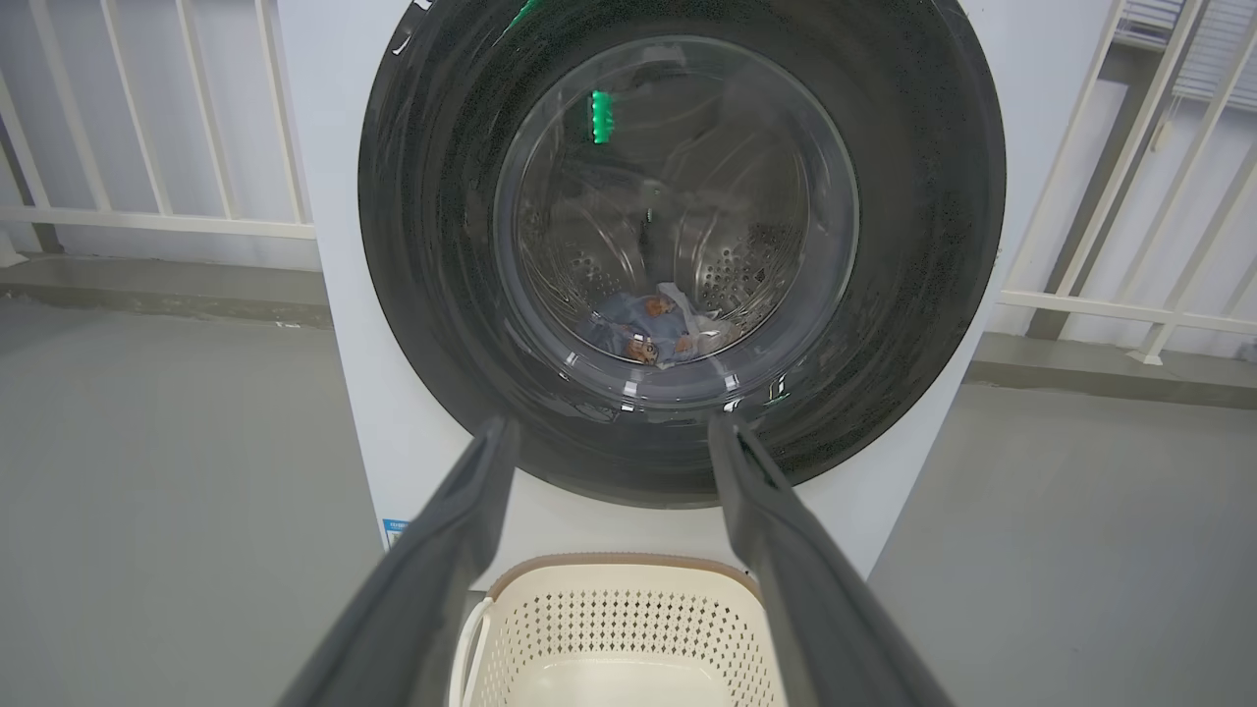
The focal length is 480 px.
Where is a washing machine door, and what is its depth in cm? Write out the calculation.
Location: (431, 246)
Edge pixels: (365, 254), (993, 254)
Size in the image = 993 − 365 = 628 px
True size ≈ 46.7 cm
Depth = focal length × true size / size in the image = 480 × 46.7 / 628 = 35.7 cm
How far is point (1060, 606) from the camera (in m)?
0.636
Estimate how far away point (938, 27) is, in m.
0.284
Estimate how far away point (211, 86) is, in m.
1.014
